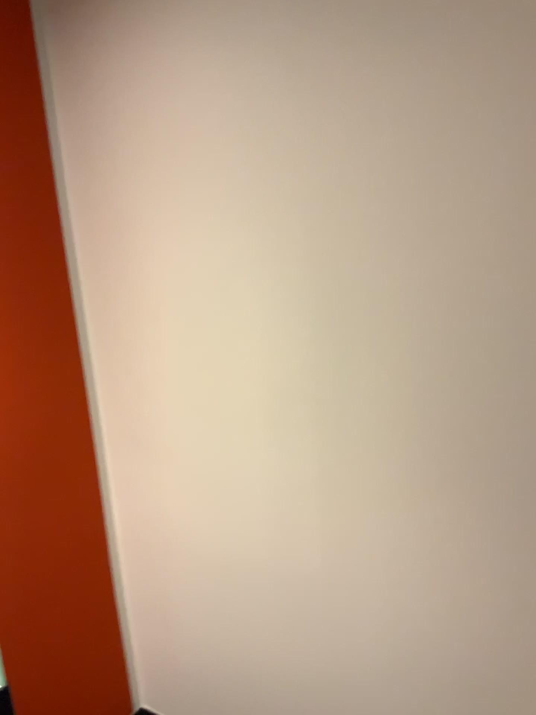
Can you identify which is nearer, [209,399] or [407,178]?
[407,178]

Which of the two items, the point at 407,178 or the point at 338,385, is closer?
the point at 407,178

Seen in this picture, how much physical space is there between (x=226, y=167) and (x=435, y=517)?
81 cm

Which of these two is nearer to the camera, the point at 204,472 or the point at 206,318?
the point at 206,318

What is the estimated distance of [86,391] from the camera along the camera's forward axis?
5.17 feet

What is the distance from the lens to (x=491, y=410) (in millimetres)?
1032

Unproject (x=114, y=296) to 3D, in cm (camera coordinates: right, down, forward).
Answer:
(-38, -13, 147)

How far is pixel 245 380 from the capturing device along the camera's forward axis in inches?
51.3

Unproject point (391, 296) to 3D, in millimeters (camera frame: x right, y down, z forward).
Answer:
(229, -99, 1093)

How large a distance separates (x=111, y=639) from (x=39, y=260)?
1068mm

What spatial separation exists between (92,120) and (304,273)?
0.66 m

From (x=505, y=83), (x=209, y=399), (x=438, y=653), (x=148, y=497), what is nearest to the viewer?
(x=505, y=83)

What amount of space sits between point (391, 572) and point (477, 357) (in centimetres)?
49

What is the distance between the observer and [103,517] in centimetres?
163

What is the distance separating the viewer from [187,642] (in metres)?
1.57

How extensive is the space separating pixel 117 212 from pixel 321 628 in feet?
3.51

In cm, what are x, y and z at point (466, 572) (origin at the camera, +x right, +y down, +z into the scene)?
(38, 42, 112)

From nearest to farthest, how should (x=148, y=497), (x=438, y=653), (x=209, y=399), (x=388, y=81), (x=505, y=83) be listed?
(x=505, y=83), (x=388, y=81), (x=438, y=653), (x=209, y=399), (x=148, y=497)

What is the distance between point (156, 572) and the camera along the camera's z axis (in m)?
1.58

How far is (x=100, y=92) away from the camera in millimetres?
1367

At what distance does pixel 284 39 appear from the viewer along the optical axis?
1107 millimetres

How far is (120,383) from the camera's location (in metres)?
1.51

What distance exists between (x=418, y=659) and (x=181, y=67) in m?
1.32
